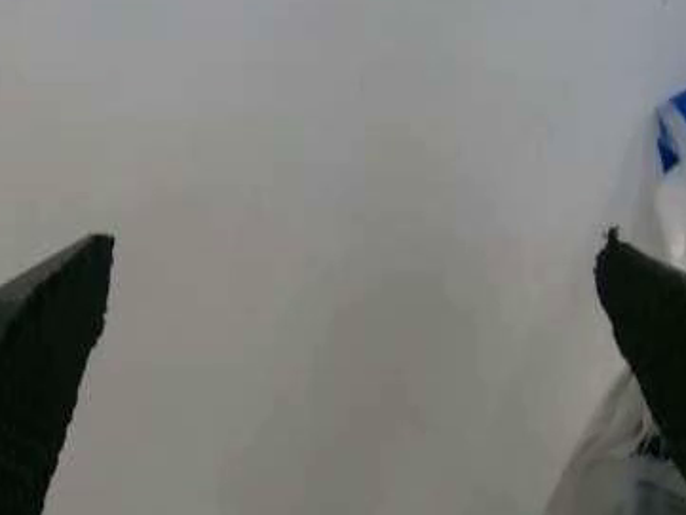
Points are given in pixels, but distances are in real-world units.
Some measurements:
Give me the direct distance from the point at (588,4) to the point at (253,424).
35.0cm
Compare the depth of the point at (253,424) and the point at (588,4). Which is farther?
the point at (253,424)
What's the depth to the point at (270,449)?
52.0cm
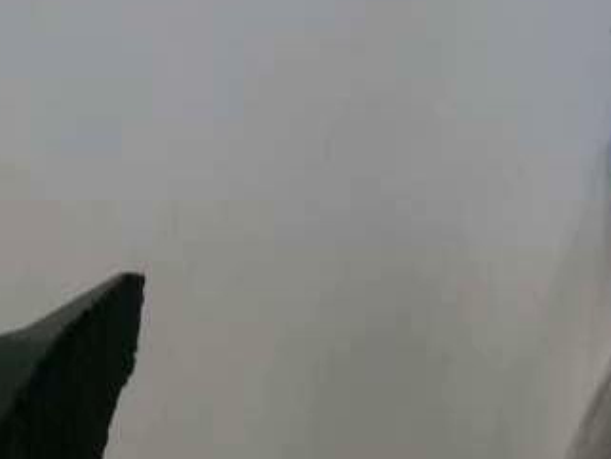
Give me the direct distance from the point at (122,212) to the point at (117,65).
8.6cm
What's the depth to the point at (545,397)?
47.7cm
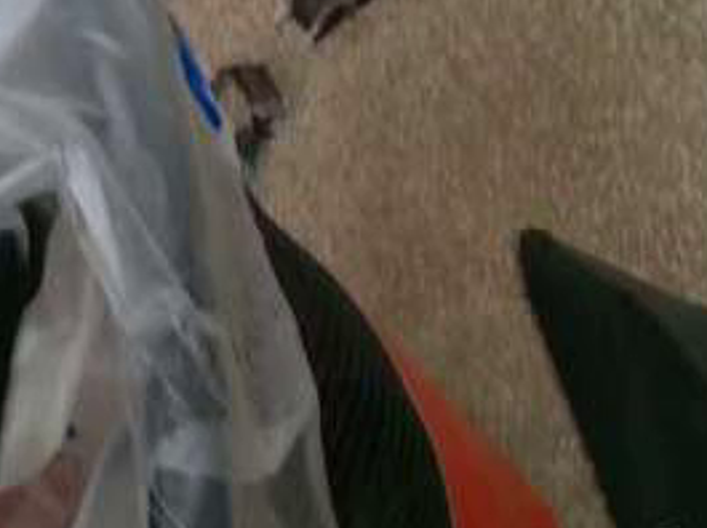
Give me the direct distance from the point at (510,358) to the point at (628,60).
9.6cm
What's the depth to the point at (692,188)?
33.6cm
